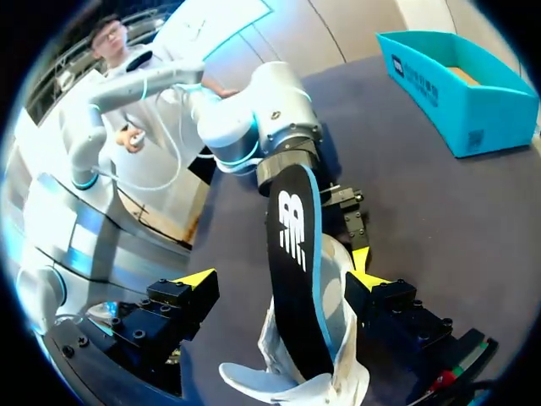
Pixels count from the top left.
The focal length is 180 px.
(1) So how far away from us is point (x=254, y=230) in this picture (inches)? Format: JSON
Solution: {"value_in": 14}
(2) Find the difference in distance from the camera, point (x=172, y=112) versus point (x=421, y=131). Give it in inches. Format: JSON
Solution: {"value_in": 10}
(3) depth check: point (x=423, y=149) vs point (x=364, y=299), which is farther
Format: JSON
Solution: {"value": "point (x=423, y=149)"}
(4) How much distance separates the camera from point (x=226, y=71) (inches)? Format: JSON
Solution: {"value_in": 60}
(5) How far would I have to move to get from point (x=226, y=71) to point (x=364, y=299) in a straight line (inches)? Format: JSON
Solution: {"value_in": 89}
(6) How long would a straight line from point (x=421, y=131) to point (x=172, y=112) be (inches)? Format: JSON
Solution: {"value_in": 29}
